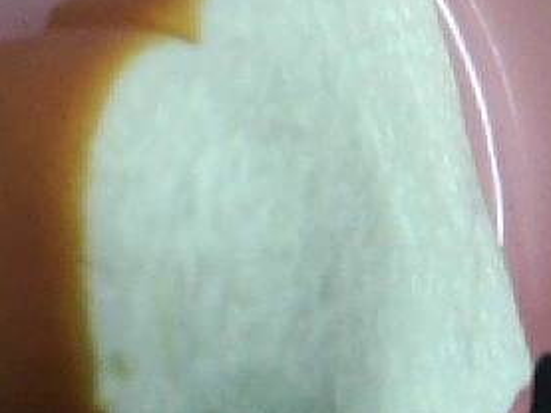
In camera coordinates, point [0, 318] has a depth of 7.9 centimeters.
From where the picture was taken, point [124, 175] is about 8.3 centimeters away.
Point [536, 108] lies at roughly 21.1 centimeters from the camera.
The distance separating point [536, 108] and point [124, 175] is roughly 14.6 centimeters.
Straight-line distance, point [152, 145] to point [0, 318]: 2.0 centimeters.
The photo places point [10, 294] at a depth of 7.9 centimeters.
